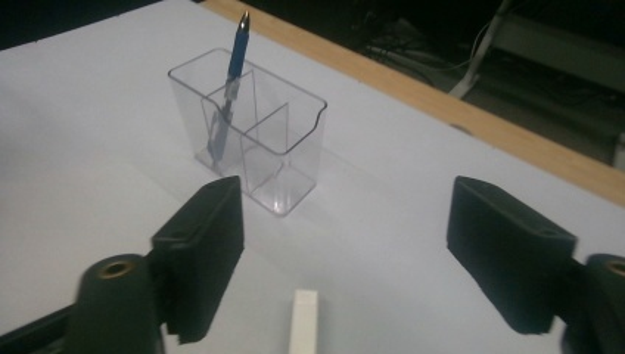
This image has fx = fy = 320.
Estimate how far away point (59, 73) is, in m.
0.421
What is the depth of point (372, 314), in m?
0.253
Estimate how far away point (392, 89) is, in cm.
49.5
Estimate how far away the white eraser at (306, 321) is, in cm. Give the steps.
Physical size ≈ 1.7 cm
Edge pixels: (292, 321), (315, 322)
Apparent size = √((315 - 292)² + (322 - 321)²) = 23 px
Depth = focal length · physical size / apparent size = 320 · 1.7 / 23 = 23.7 cm
